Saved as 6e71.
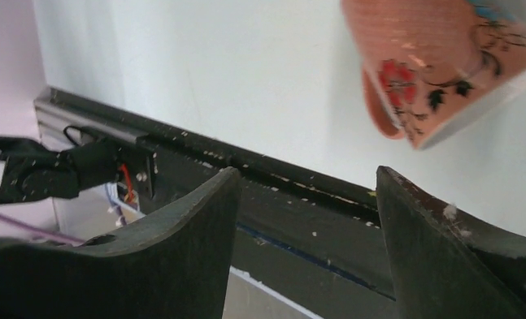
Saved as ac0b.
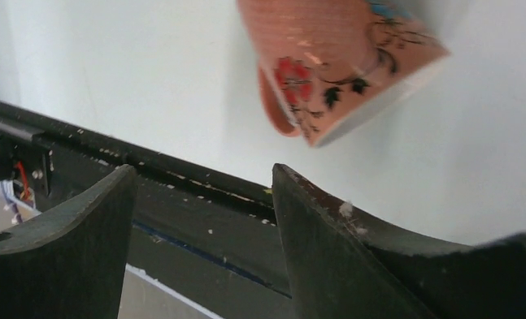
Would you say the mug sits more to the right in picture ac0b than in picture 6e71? No
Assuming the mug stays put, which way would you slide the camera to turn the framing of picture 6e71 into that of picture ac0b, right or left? Right
